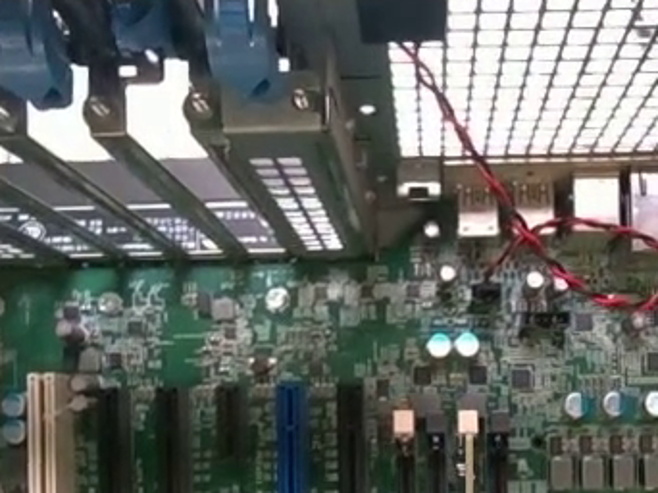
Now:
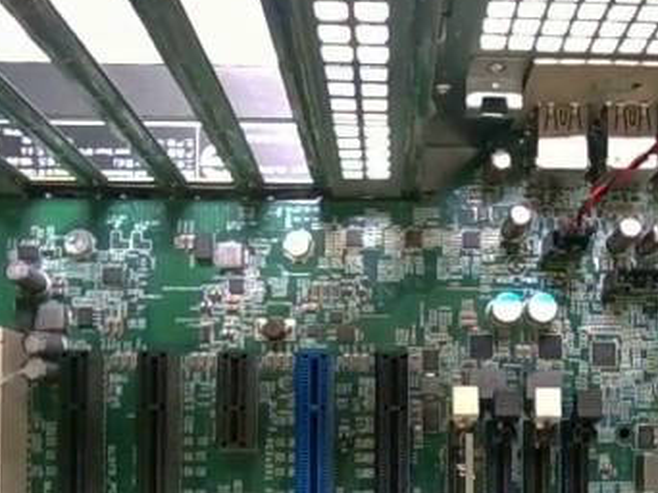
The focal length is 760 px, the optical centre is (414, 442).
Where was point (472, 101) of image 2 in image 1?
[401, 190]
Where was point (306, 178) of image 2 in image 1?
[280, 248]
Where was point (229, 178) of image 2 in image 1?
[220, 250]
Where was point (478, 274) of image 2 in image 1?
[418, 318]
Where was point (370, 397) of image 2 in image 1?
[335, 418]
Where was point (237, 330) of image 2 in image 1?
[232, 367]
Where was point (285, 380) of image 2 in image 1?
[270, 405]
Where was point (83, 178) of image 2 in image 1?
[110, 254]
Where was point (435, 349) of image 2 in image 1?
[386, 378]
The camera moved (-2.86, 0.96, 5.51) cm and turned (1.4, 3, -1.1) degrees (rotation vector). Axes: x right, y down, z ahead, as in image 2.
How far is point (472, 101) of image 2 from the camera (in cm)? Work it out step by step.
Match in image 1: (401, 190)
Lens distortion: small
With the camera's turn undone = (401, 190) rotated by (-1.4, -3, 1.1) degrees = (366, 209)
Shift in y = 209 - 101 = 108 px
Pixels from centre = 209 - 442 = -233 px
Depth = (focal length × move down - pixels from centre × move ahead) / shift = (760 × 0.96 - (-233) × 5.51) / 108 = (729.6 - (-1283.83)) / 108 = 2013.43 / 108 = 18.6 cm
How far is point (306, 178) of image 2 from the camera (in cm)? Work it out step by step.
Match in image 1: (280, 248)
Lens distortion: small
With the camera's turn undone = (280, 248) rotated by (-1.4, -3, 1.1) degrees = (243, 263)
Shift in y = 263 - 178 = 85 px
Pixels from centre = 263 - 442 = -179 px
Depth = (focal length × move down - pixels from centre × move ahead) / shift = (760 × 0.96 - (-179) × 5.51) / 85 = (729.6 - (-986.29)) / 85 = 1715.89 / 85 = 20.2 cm
